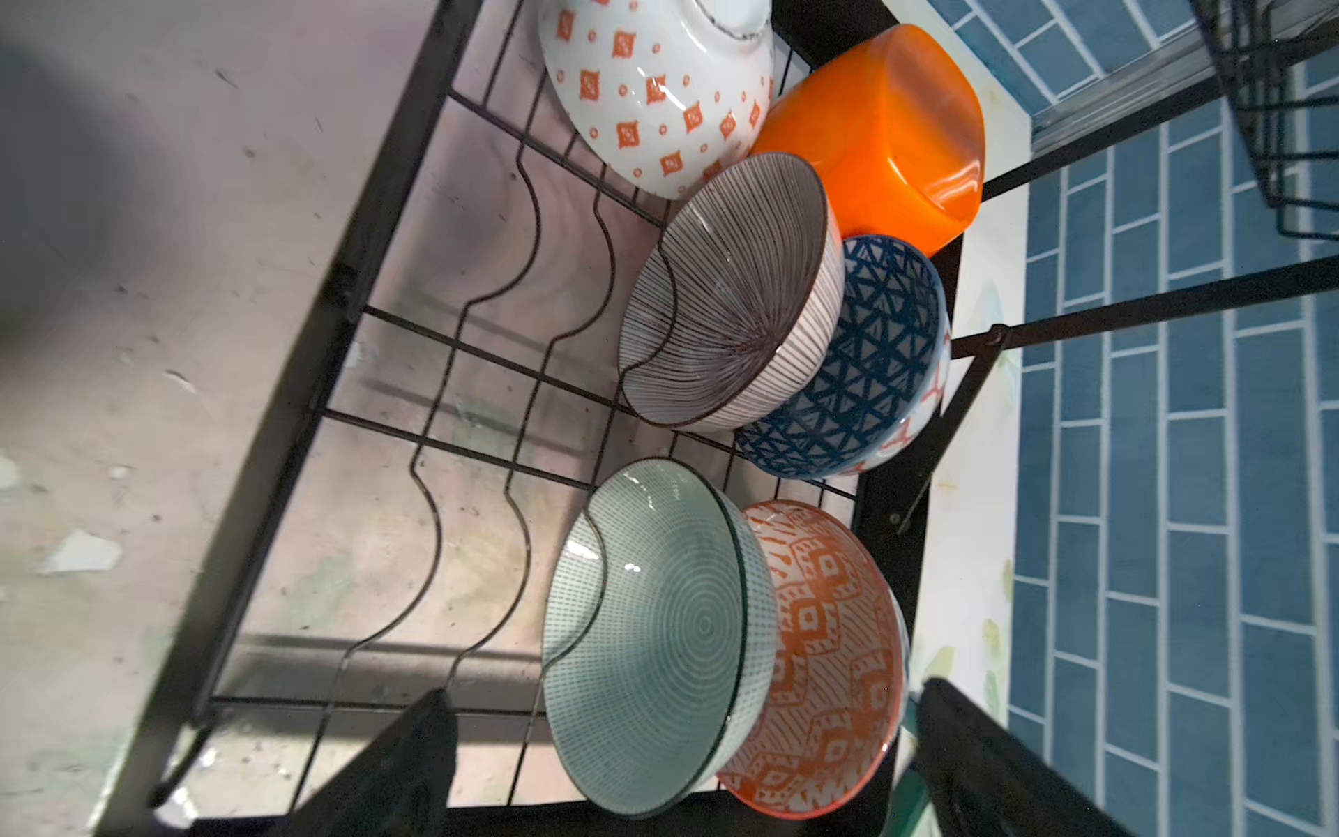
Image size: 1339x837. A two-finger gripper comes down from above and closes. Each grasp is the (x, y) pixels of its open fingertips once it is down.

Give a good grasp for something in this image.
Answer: [[303, 746], [338, 658]]

